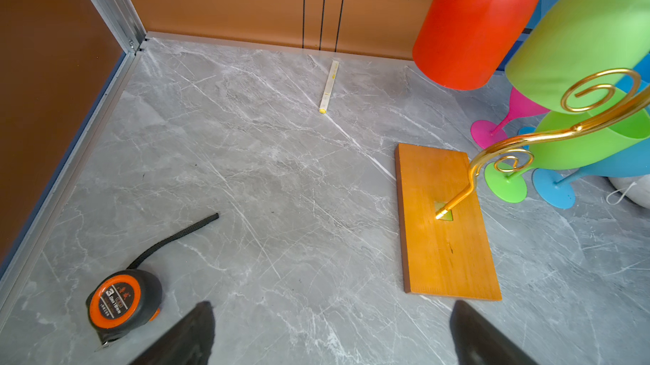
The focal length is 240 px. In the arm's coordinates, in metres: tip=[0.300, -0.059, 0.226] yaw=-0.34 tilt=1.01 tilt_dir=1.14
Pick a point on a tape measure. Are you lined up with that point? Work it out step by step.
Tape measure: at (124, 302)
Spot straight below the gripper: (304, 326)
Error right in the image ≈ -0.179 m
Error up in the image ≈ 0.020 m
Image right, in the arm's axes = (cos(yaw), sin(yaw)) = (cos(-0.34), sin(-0.34)) = (0.943, -0.333)
Image up, in the arm's axes = (-sin(yaw), cos(yaw)) = (0.333, 0.943)
Move = error right × image right + error up × image up = -0.179 × (0.943, -0.333) + 0.020 × (0.333, 0.943) = (-0.162, 0.078) m
New position = tip + move = (0.300, -0.059) + (-0.162, 0.078) = (0.138, 0.019) m
Distance to move = √((-0.162)² + 0.078²) = 0.180 m
Lined up (within 0.02 m)? 0.180 ≥ 0.02, so no
